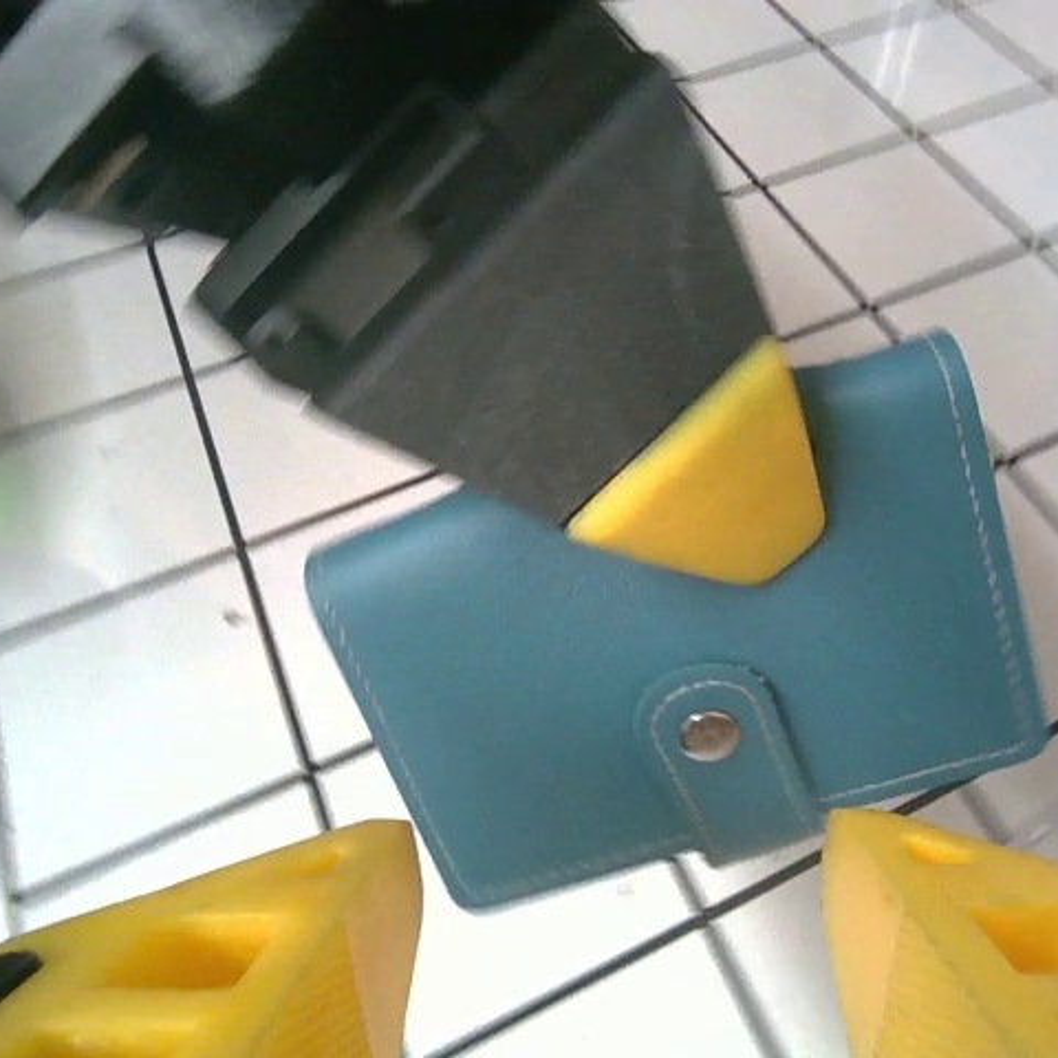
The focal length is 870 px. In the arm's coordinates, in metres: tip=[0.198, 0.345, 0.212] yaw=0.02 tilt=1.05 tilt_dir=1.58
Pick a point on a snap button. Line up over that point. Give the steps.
Snap button: at (710, 737)
Spot straight below the gripper: (613, 1023)
Error right in the picture ≈ 0.016 m
Error up in the picture ≈ 0.026 m
Picture right, in the arm's axes = (cos(yaw), sin(yaw)) = (cos(0.02), sin(0.02)) = (1.000, 0.020)
Picture up, in the arm's axes = (-sin(yaw), cos(yaw)) = (-0.020, 1.000)
Move = error right × picture right + error up × picture up = 0.016 × (1.000, 0.020) + 0.026 × (-0.020, 1.000) = (0.015, 0.026) m
Goal = tip + move = (0.198, 0.345) + (0.015, 0.026) = (0.213, 0.371) m
Distance to move = √(0.015² + 0.026²) = 0.030 m
Lined up to begin with (within 0.02 m)? 0.030 ≥ 0.02, so no
